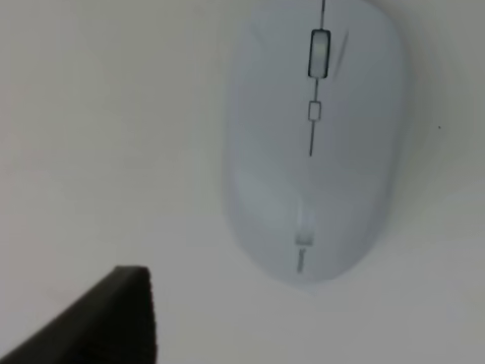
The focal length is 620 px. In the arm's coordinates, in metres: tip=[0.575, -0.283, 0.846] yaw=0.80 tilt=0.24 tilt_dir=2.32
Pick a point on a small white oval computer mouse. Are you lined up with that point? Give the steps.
Small white oval computer mouse: pixel (314, 133)
Spot straight below the gripper: (312, 171)
Offset right in the picture ≈ 0.001 m
Offset up in the picture ≈ 0.013 m
Picture right, in the arm's axes = (cos(yaw), sin(yaw)) = (cos(0.80), sin(0.80)) = (0.697, 0.717)
Picture up, in the arm's axes = (-sin(yaw), cos(yaw)) = (-0.717, 0.697)
Move = offset right × picture right + offset up × picture up = 0.001 × (0.697, 0.717) + 0.013 × (-0.717, 0.697) = (-0.009, 0.010) m
Goal = tip + move = (0.575, -0.283) + (-0.009, 0.010) = (0.566, -0.273) m
Length of the move = √((-0.009)² + 0.010²) = 0.013 m
Lined up (within 0.02 m)? 0.013 < 0.02, so yes
